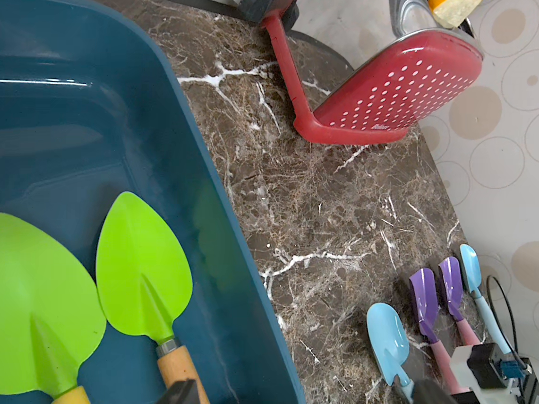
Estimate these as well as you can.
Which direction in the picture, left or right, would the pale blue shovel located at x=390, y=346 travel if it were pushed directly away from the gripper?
right
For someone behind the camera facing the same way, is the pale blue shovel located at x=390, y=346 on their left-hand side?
no
